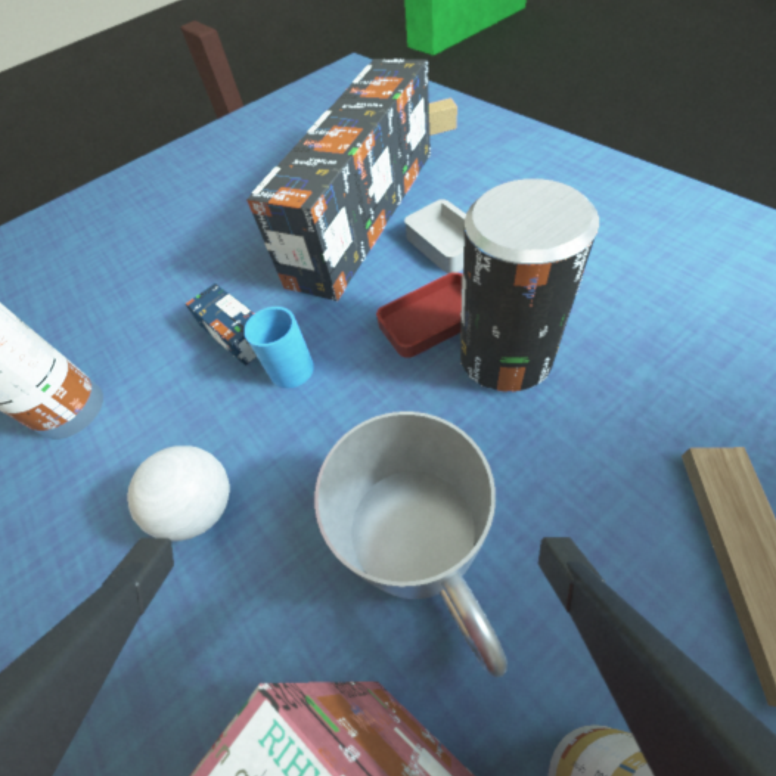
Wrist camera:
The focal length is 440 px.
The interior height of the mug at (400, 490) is 7 cm.
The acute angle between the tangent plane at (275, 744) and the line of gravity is 90°.
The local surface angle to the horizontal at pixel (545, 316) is 90°.
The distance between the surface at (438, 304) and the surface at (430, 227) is 10 cm.
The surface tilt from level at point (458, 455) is 86°.
